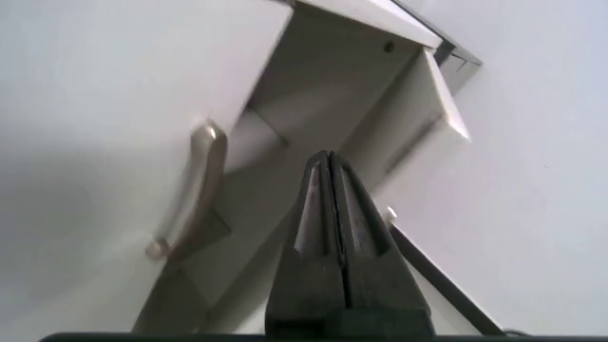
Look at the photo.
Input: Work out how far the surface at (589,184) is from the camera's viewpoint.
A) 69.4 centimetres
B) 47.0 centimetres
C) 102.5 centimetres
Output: C) 102.5 centimetres
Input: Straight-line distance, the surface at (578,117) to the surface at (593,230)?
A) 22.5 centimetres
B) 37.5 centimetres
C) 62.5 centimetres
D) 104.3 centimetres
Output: B) 37.5 centimetres
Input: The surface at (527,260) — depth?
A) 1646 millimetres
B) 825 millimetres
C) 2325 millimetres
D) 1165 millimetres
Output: D) 1165 millimetres
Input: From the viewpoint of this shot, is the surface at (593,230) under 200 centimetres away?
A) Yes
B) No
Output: A) Yes
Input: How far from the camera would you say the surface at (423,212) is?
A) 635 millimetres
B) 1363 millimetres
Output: B) 1363 millimetres
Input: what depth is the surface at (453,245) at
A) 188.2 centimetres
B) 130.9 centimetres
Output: B) 130.9 centimetres
